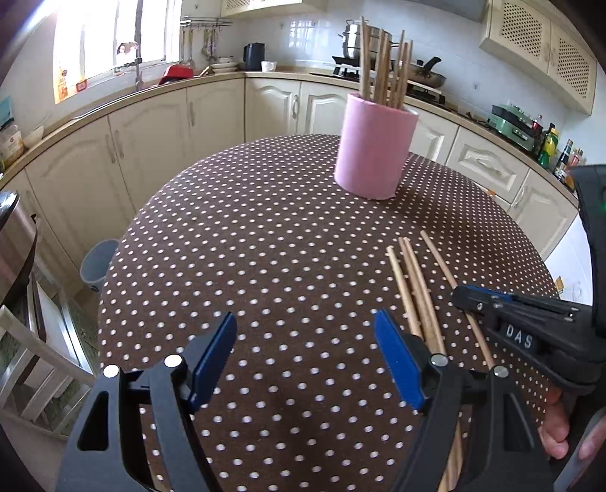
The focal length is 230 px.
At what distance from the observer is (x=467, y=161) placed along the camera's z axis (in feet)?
2.720

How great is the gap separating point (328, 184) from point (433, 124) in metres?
0.921

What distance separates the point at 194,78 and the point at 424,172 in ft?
4.084

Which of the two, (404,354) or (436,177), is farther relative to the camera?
(436,177)

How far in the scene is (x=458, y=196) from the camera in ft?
1.013

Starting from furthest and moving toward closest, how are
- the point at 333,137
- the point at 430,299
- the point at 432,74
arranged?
the point at 432,74 > the point at 333,137 > the point at 430,299

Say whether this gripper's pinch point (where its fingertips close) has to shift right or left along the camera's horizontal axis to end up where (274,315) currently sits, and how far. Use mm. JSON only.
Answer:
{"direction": "left", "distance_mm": 20}

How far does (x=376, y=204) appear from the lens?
257 mm

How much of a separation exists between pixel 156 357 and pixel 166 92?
1.179 m

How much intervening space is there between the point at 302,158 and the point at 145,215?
22.9cm

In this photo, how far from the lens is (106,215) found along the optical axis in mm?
796

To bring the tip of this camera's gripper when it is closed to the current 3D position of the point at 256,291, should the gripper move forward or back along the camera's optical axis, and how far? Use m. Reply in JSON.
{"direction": "forward", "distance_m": 0.035}

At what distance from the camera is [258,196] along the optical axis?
24.7 centimetres

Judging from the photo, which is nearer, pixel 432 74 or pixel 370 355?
pixel 370 355

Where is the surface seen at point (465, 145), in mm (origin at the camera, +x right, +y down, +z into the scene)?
(730, -495, 790)

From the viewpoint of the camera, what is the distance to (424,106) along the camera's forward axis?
789mm

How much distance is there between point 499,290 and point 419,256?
107 millimetres

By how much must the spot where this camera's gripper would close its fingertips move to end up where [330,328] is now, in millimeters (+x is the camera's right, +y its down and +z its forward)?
(17, 15, 20)

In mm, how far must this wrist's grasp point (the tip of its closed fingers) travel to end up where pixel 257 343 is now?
38

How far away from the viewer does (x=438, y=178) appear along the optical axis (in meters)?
0.338

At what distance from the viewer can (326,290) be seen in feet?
0.564

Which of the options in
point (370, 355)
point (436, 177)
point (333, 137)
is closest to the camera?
point (370, 355)

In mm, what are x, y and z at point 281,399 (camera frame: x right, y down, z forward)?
(-14, 83, 115)

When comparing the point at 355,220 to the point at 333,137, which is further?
the point at 333,137

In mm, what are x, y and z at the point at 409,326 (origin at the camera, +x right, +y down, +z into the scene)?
(77, 53, 153)

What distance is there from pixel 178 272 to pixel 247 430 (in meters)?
0.129

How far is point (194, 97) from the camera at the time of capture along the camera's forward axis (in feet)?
2.982
